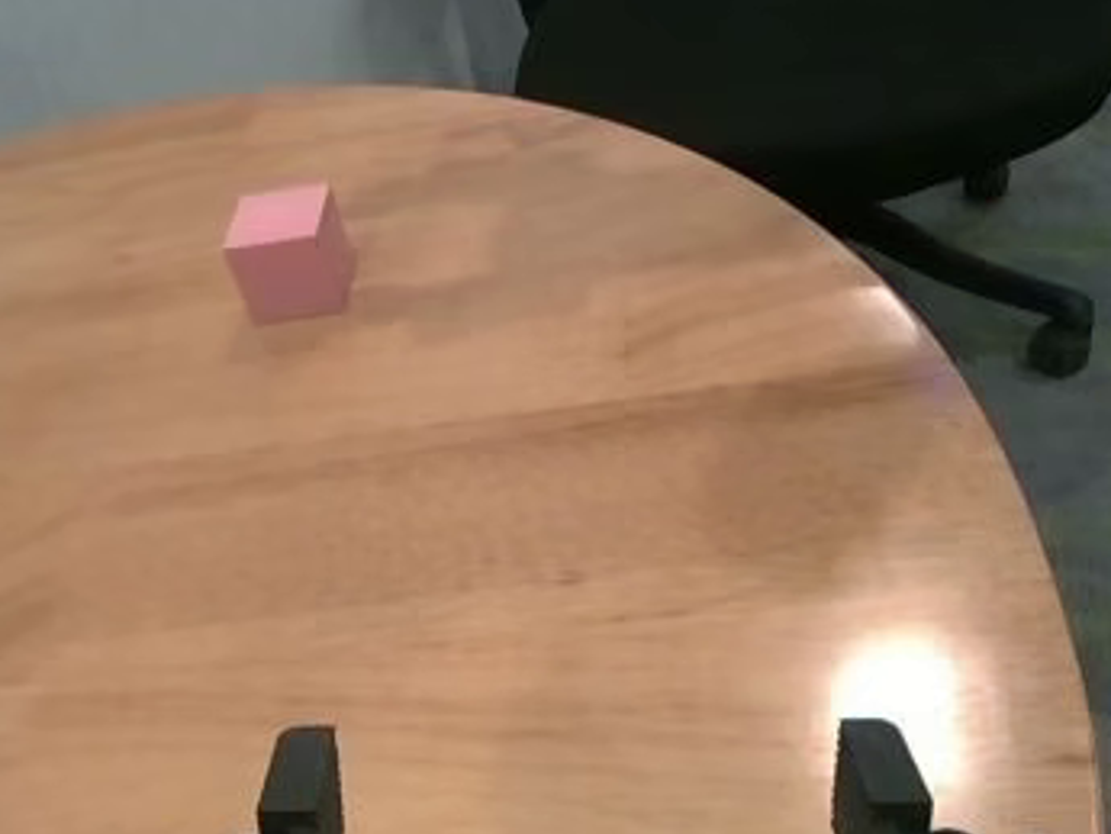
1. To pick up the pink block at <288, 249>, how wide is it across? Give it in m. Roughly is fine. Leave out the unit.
0.04
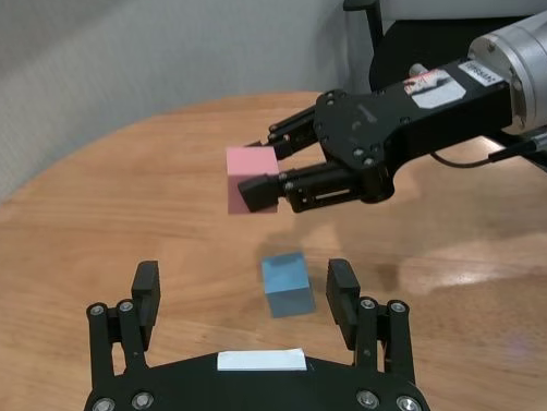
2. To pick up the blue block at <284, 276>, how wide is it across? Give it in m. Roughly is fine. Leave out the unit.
0.03
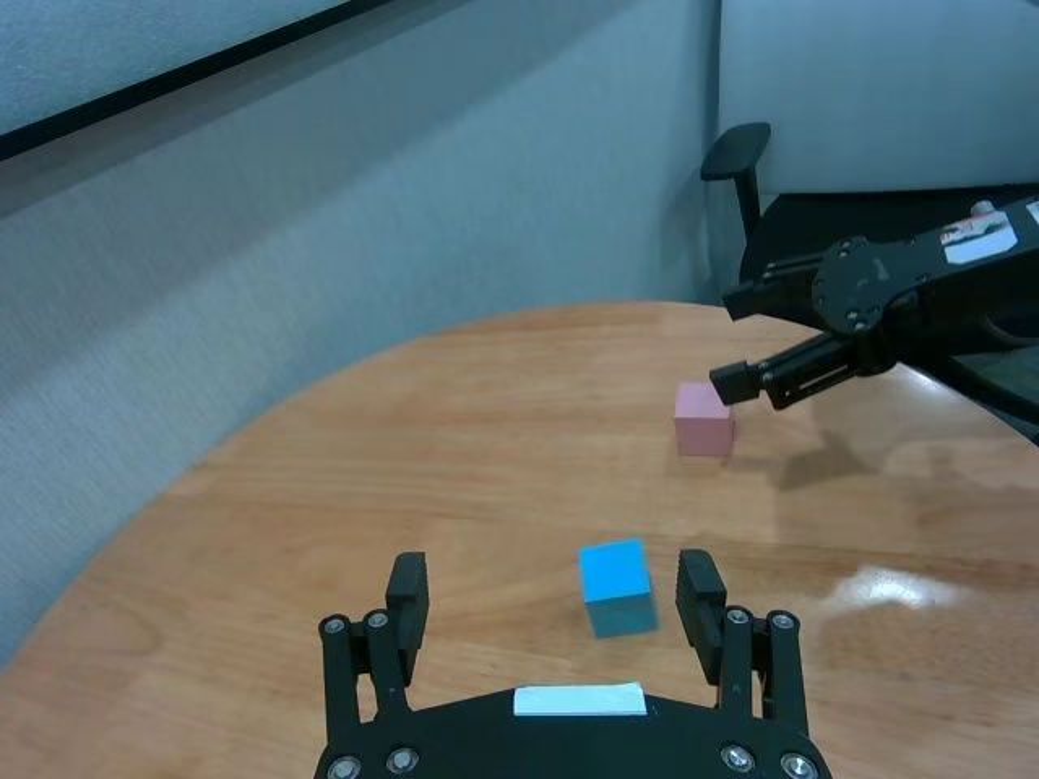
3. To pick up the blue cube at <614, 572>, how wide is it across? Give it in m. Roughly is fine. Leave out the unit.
0.03
